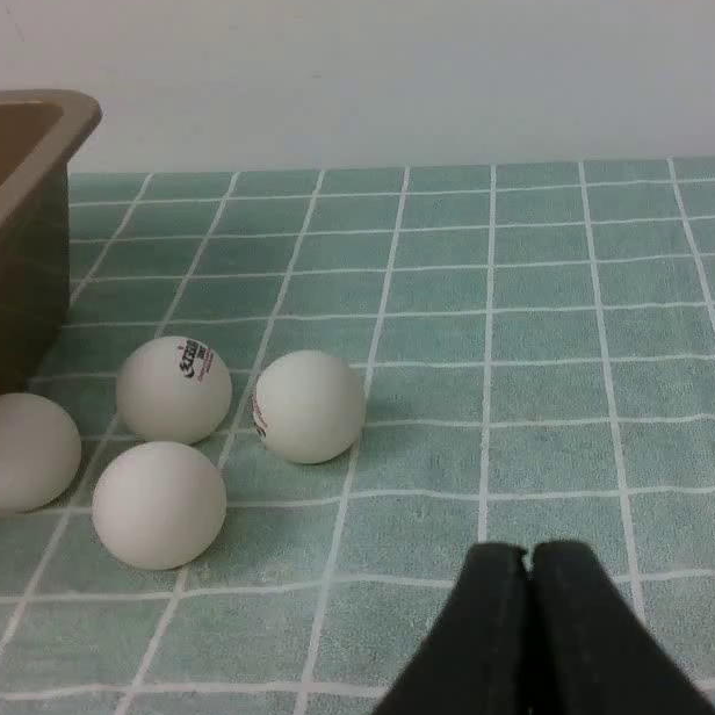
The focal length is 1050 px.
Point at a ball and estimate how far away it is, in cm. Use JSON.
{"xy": [158, 490], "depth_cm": 32.3}
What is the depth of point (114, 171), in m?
0.611
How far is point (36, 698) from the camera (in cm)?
30.0
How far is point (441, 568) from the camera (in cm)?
33.4
